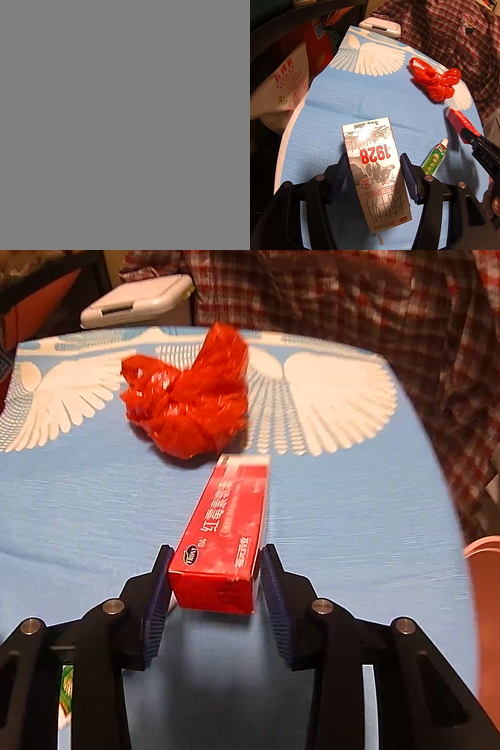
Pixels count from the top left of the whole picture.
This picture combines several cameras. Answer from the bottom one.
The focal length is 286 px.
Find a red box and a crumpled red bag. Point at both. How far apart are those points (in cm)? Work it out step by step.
Red box: at (225, 543), depth ≈ 11.6 cm
Crumpled red bag: at (189, 403), depth ≈ 18.8 cm
Offset across the image ≈ 8.2 cm
Depth offset = 18.8 − 11.6 = 7.2 cm
Straight-line distance = √(offset across the image² + depth offset²) = √(8.2² + 7.2²) = 10.9 cm
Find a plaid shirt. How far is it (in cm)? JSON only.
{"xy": [379, 288], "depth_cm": 34.9}
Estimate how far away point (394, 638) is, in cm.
6.0
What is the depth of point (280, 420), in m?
0.242
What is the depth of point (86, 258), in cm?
43.7
